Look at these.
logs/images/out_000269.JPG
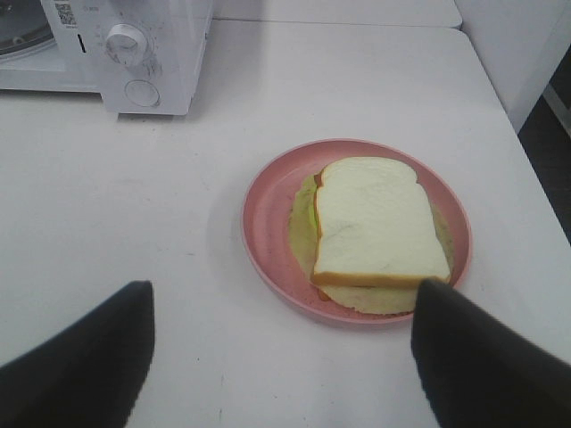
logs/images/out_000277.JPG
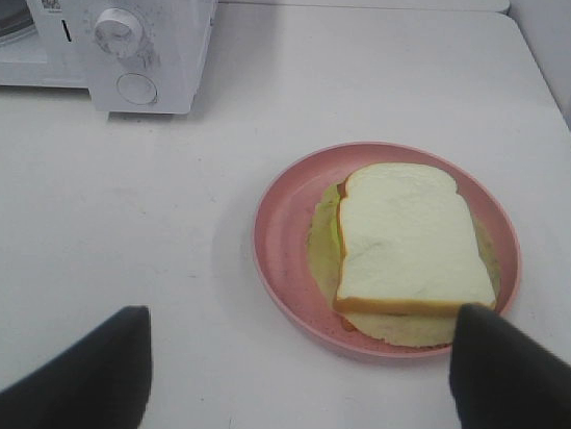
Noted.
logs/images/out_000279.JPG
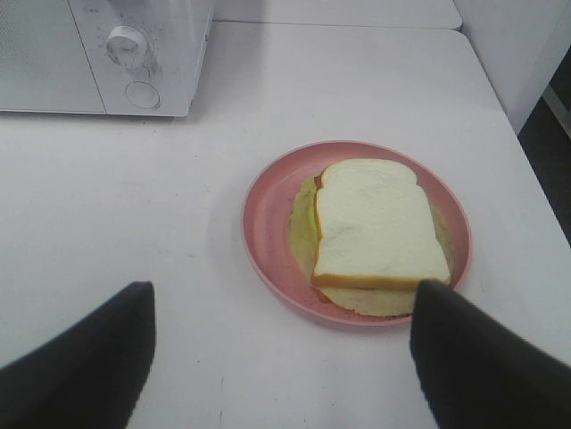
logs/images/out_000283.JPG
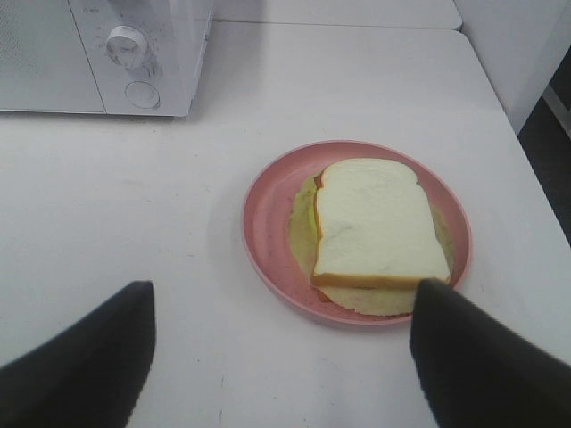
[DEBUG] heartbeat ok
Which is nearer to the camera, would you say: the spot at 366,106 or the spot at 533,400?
the spot at 533,400
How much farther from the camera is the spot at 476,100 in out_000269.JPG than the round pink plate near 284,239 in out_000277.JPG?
14.6 cm
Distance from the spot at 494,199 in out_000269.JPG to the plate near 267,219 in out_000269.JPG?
roughly 23.8 cm
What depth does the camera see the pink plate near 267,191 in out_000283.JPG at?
roughly 44.4 cm
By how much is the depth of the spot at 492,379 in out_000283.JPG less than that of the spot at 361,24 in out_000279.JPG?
60.4 cm
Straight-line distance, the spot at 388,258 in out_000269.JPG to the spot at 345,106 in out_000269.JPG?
roughly 25.9 cm
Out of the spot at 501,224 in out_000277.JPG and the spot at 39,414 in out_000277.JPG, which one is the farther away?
the spot at 501,224 in out_000277.JPG
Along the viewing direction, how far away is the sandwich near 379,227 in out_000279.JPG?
roughly 37.4 cm
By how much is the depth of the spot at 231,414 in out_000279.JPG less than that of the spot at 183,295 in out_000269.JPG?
5.8 cm
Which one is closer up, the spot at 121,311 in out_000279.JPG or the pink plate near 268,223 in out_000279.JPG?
the spot at 121,311 in out_000279.JPG
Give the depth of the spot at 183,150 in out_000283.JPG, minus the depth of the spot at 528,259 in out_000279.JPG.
7.8 cm
